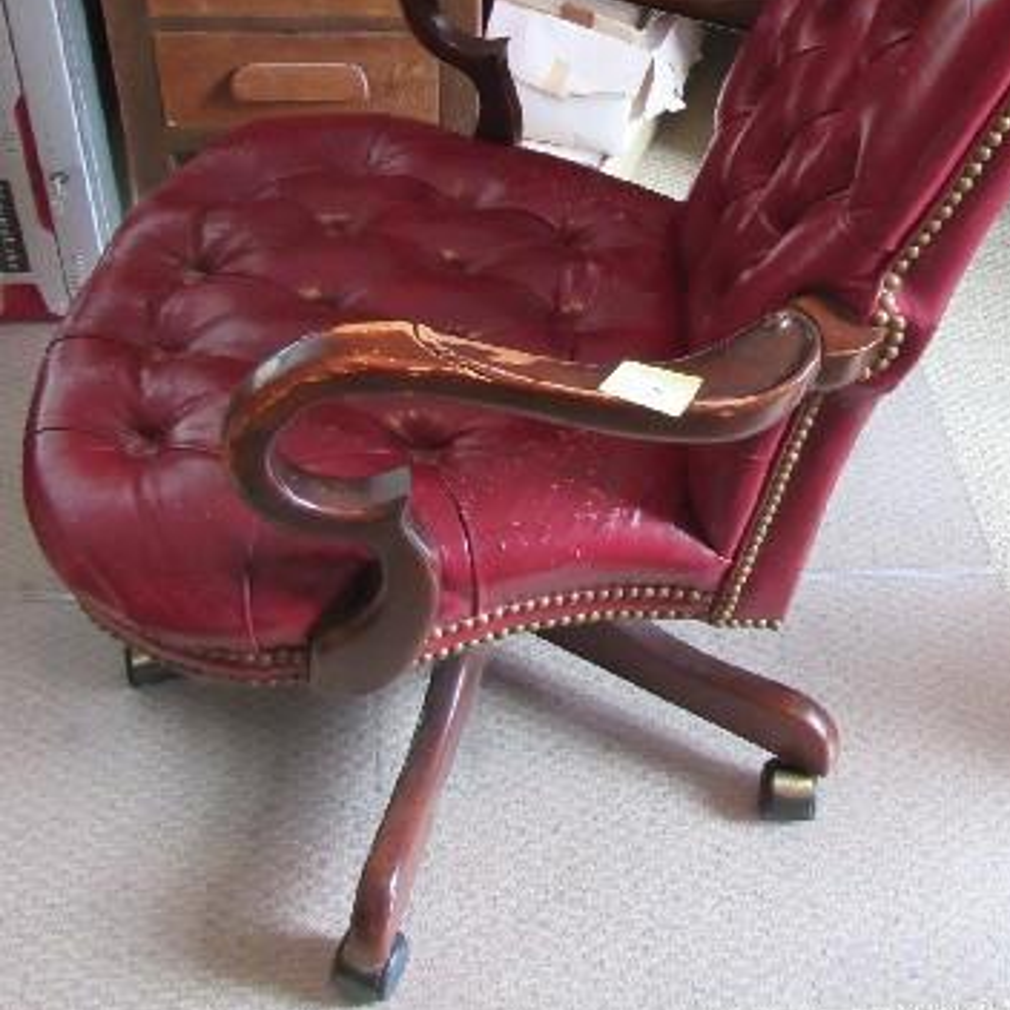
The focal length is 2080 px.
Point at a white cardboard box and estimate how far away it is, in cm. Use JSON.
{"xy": [592, 64], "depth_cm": 241.9}
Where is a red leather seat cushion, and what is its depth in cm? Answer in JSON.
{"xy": [317, 274], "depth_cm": 171.8}
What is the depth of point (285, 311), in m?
1.680
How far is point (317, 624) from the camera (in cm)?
149.5
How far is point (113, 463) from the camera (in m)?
1.532
